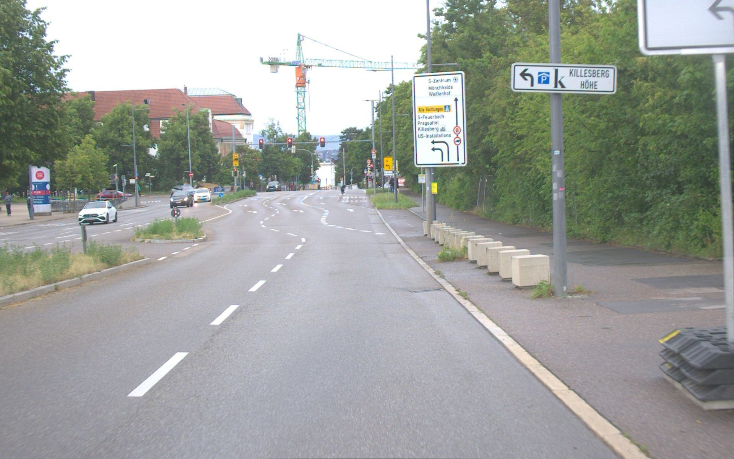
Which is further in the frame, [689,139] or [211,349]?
[689,139]

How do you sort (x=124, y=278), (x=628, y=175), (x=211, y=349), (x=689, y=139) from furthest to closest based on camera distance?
(x=628, y=175) → (x=689, y=139) → (x=124, y=278) → (x=211, y=349)

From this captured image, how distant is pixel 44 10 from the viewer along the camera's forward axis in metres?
29.4

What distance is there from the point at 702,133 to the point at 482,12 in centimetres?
4138

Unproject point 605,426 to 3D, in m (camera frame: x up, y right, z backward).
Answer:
(-1.37, 1.65, -8.95)

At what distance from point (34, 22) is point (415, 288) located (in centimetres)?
1166

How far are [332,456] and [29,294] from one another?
12621 millimetres

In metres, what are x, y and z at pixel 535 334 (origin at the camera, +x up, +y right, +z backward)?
(-1.20, 1.89, -14.54)

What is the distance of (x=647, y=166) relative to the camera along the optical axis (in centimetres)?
3067

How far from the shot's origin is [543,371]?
38.2ft

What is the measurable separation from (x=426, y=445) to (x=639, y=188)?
23.2 m

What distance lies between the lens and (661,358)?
477 inches

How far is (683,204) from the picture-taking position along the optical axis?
2665cm

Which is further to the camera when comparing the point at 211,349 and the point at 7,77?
the point at 7,77

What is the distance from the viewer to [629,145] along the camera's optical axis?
105 feet

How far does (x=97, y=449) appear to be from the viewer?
830 centimetres

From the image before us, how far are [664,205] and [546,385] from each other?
18.4m

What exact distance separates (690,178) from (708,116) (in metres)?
4.18

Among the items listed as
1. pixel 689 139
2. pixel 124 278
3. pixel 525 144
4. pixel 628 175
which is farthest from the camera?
pixel 525 144

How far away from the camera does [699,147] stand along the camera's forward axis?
85.7 feet

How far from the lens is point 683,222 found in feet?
88.1

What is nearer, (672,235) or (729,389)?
(729,389)

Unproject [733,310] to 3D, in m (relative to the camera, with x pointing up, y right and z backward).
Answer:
(-1.04, 4.49, -15.95)
